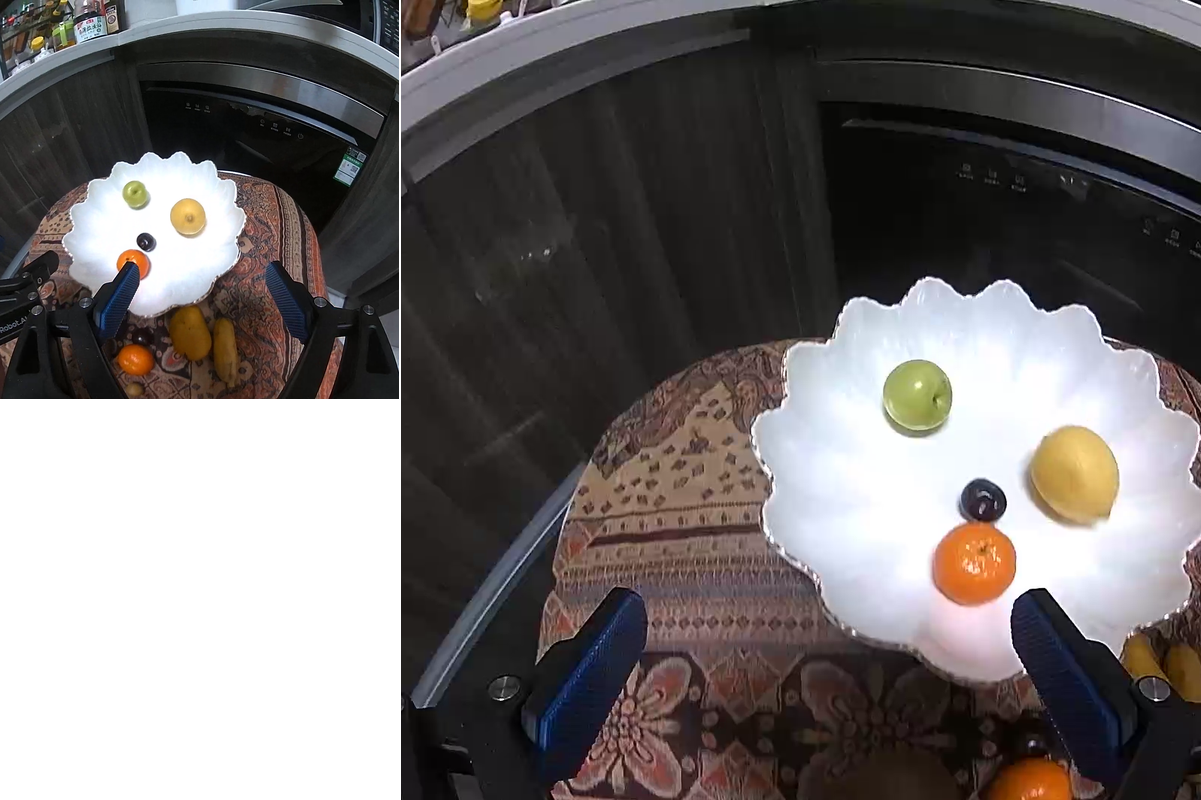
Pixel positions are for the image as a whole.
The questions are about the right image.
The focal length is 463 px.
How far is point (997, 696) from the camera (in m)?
0.225
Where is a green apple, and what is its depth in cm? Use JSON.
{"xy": [917, 396], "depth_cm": 29.1}
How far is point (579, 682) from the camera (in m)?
0.070
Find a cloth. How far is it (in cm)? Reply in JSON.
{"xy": [683, 494], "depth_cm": 31.9}
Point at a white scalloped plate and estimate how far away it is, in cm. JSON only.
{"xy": [834, 478], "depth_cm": 29.1}
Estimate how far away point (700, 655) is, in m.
0.253
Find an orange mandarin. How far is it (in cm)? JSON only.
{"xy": [974, 563], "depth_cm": 23.1}
